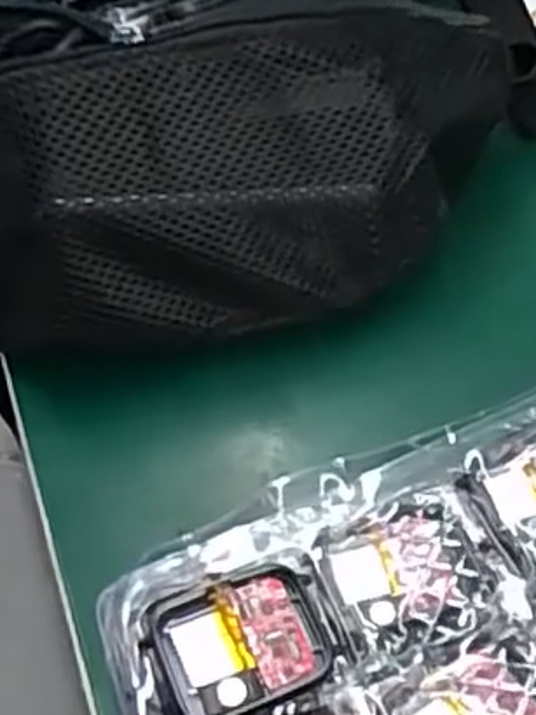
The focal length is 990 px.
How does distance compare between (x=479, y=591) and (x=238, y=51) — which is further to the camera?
(x=238, y=51)

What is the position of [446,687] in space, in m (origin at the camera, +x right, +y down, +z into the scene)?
(0.048, 0.089, 0.261)

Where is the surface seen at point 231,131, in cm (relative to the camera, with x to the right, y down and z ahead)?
(-1.3, -8.3, 37.5)

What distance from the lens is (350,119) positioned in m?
0.380

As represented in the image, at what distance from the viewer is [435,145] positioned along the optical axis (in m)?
0.384

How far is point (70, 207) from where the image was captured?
14.28 inches

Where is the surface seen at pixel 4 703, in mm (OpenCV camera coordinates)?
(-277, 367, 1068)

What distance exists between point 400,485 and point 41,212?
16.3 centimetres

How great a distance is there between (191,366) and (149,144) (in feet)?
0.288

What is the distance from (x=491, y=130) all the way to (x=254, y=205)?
123 mm

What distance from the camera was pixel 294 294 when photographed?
1.277 ft

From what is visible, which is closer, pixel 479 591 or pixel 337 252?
pixel 479 591

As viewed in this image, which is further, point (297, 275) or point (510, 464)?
point (297, 275)

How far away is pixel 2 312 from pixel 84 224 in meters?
0.064

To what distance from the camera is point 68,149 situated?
14.48 inches

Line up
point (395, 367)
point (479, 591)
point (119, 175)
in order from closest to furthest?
point (479, 591), point (119, 175), point (395, 367)

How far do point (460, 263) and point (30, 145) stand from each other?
17.0 centimetres

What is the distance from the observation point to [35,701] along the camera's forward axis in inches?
41.78

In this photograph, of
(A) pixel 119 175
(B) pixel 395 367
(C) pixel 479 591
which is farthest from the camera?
(B) pixel 395 367

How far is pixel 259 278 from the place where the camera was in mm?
382

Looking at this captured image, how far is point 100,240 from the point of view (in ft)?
1.208

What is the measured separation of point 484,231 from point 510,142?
75 millimetres

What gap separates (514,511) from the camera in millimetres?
296
